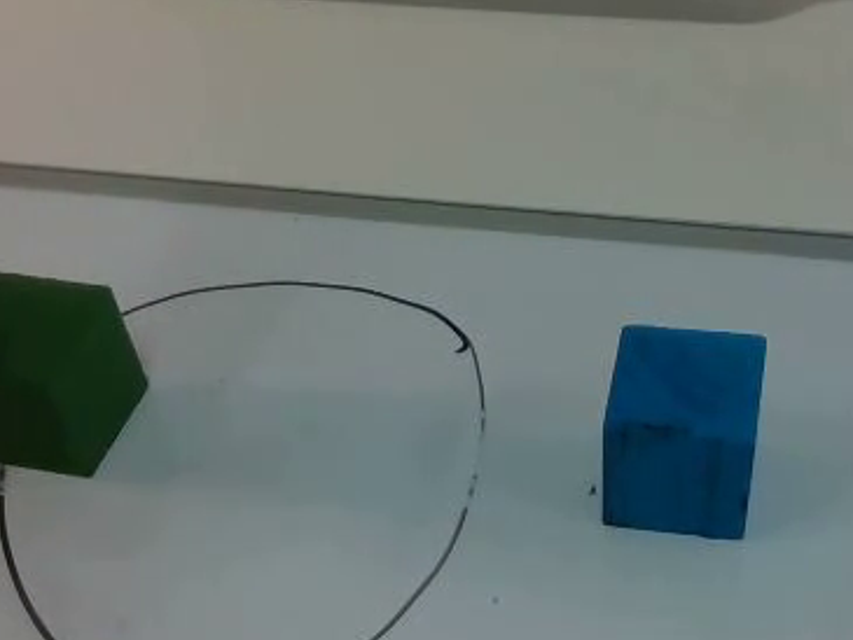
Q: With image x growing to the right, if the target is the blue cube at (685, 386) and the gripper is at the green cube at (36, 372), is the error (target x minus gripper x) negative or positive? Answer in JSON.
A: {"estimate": "positive"}
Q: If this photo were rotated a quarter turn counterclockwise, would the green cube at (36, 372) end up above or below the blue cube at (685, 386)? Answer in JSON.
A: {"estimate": "below"}
